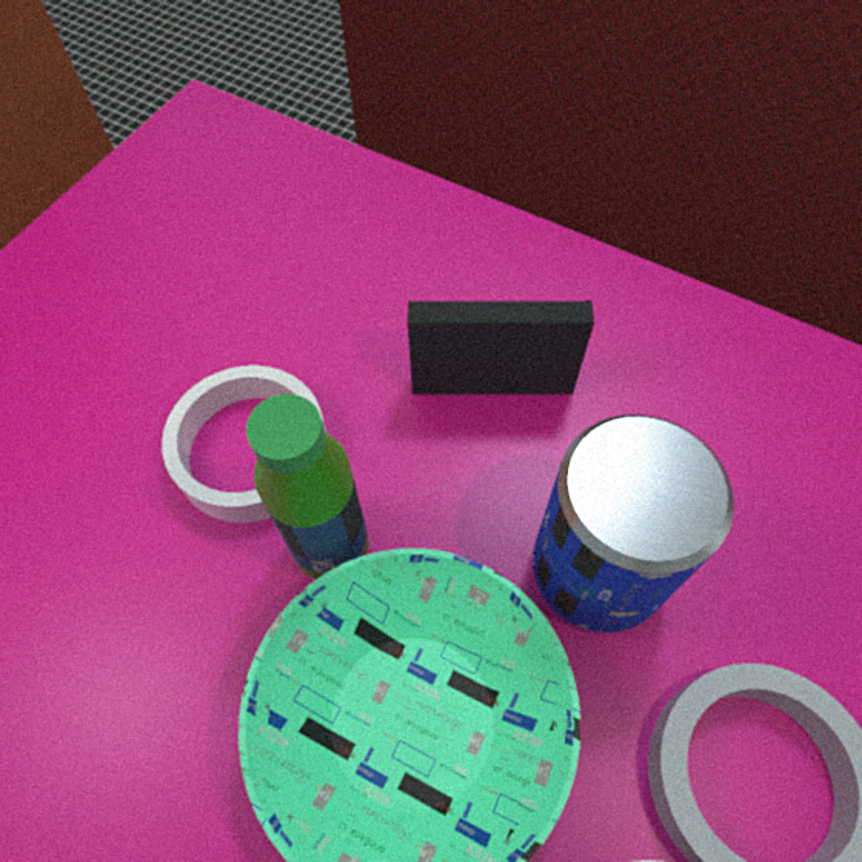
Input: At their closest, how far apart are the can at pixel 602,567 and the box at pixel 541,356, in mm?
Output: 75
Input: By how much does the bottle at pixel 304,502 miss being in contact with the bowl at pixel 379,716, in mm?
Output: 8
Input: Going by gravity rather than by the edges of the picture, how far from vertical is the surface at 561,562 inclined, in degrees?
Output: 0
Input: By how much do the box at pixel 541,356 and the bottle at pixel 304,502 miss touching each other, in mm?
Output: 86
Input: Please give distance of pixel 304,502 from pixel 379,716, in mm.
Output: 124
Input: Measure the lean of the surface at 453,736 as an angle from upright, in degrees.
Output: 90
